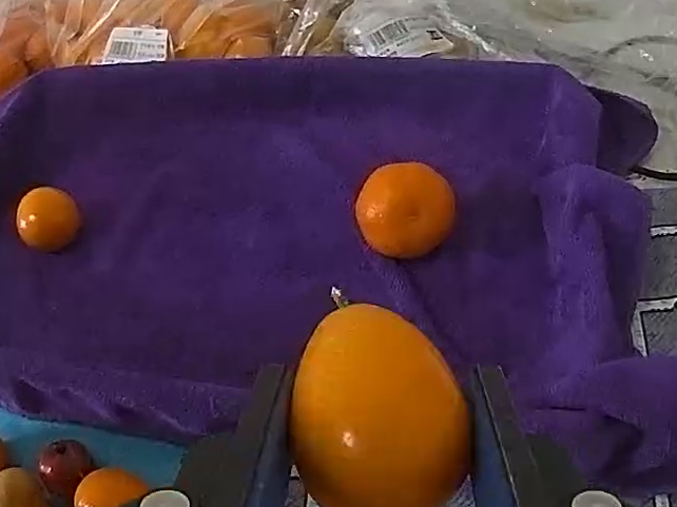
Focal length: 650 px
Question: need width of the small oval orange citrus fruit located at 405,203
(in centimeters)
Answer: 4.2

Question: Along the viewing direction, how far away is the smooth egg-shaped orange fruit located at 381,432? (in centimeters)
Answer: 9.8

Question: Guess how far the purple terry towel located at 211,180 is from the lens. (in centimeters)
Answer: 33.7

